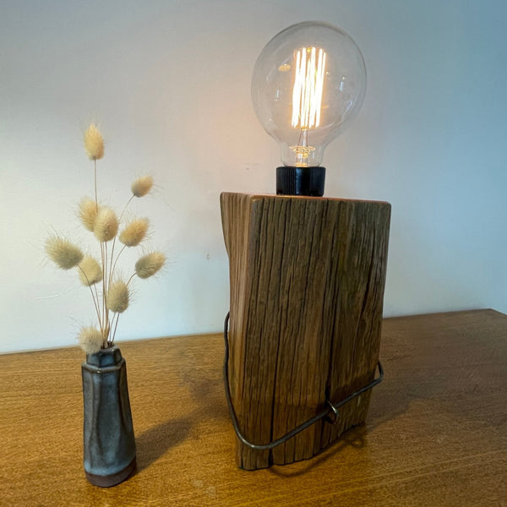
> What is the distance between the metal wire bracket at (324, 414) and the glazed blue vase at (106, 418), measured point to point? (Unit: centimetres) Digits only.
16.5
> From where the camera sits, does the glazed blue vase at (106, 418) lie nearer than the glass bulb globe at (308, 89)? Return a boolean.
True
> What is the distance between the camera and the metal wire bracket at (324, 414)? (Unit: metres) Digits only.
0.296
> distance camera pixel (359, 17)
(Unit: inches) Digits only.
19.0
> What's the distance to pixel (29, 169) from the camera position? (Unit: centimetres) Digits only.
41.7
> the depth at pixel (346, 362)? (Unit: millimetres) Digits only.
309
